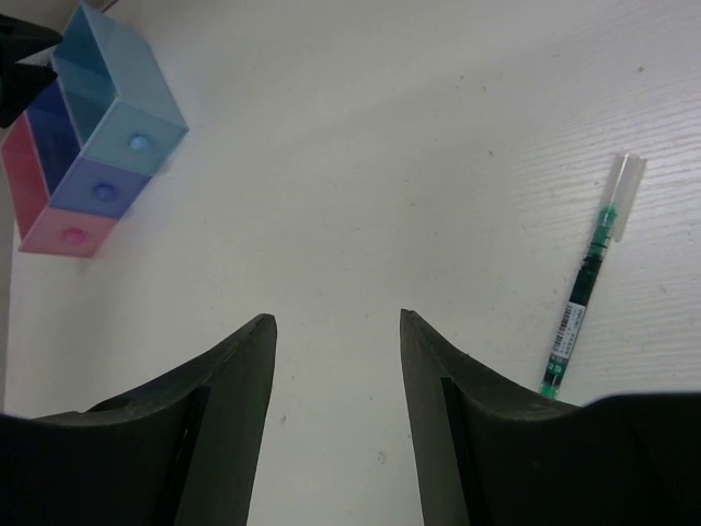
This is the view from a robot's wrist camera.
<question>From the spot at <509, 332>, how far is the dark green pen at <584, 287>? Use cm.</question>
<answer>4.8 centimeters.</answer>
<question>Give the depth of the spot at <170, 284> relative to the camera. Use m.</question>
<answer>0.436 meters.</answer>
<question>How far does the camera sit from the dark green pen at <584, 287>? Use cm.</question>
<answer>23.1 centimeters.</answer>
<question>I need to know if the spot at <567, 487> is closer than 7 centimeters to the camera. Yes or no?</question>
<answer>Yes.</answer>
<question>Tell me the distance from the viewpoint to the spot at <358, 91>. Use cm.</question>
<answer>33.3 centimeters.</answer>
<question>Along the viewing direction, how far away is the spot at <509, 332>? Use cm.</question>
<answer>25.4 centimeters.</answer>
